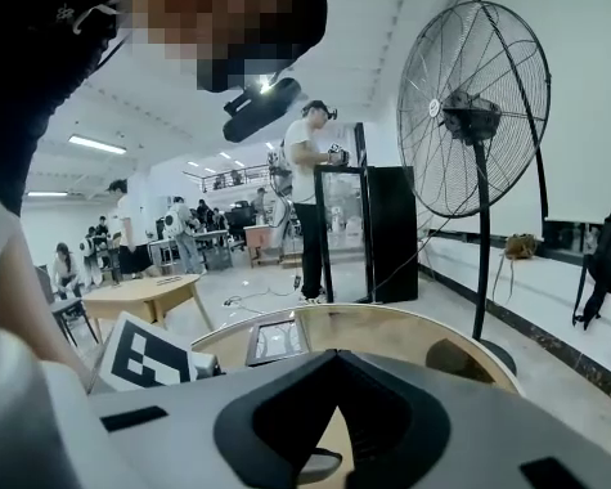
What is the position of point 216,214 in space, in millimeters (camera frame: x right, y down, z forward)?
(-2141, -727, 4594)

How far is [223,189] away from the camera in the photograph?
4.687 m

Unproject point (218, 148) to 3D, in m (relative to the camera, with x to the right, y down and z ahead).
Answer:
(-2.240, -2.381, 4.566)

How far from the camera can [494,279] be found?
0.905 meters

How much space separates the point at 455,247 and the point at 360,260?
952 millimetres

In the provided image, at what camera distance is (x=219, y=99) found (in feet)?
9.785

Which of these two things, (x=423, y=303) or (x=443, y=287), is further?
(x=443, y=287)

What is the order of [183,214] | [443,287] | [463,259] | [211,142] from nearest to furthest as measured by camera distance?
[463,259] → [443,287] → [183,214] → [211,142]

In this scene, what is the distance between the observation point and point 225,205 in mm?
4739

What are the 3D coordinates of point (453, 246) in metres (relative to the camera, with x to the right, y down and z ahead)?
(1.406, 0.006, 1.537)

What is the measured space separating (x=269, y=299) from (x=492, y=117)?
217.0cm

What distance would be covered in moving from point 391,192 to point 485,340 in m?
1.162

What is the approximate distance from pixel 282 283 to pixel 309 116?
6.326 ft

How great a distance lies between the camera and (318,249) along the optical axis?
1.618 meters

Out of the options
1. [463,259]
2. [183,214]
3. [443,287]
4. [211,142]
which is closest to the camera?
[463,259]

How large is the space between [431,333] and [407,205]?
124.1cm

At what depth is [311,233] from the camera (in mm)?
1568

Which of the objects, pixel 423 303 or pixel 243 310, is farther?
pixel 243 310

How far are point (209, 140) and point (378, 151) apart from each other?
152.77 inches

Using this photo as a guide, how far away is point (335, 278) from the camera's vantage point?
139.9 cm

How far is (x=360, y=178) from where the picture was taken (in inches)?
54.46

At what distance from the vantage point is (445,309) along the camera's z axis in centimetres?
116.4

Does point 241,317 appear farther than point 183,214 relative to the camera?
No
